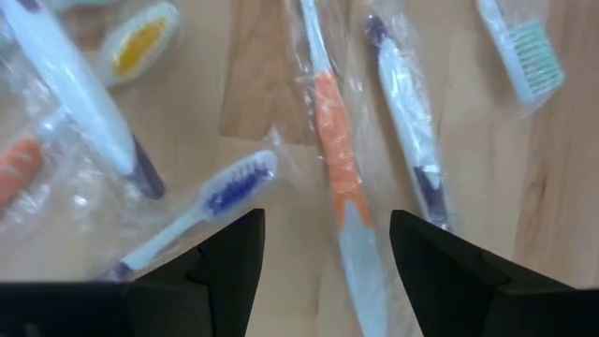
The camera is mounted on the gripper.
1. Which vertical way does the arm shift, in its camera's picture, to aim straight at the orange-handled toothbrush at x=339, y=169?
Up
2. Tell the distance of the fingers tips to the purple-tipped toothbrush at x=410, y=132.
Approximately 2.0 inches
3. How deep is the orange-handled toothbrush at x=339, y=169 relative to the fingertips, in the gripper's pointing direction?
Approximately 0.8 inches
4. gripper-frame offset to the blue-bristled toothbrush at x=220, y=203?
1.6 inches left; 0.1 inches up; 0.3 inches forward
